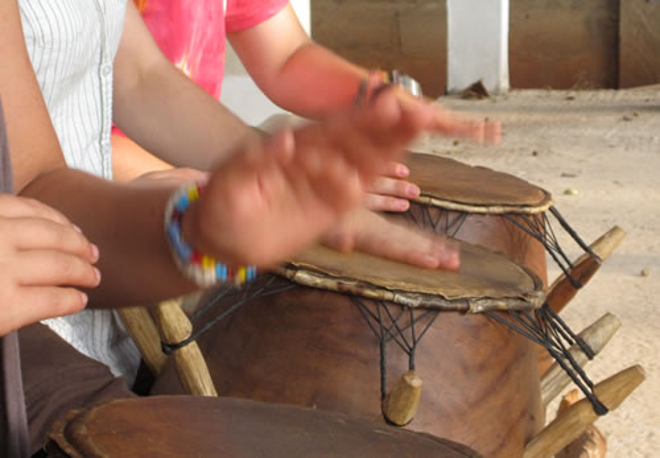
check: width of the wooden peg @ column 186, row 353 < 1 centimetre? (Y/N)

N

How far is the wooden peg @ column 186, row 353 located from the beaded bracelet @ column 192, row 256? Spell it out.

twenty-nine centimetres

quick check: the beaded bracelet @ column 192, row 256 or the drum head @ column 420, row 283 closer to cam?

the beaded bracelet

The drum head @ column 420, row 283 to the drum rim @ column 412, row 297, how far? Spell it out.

two centimetres

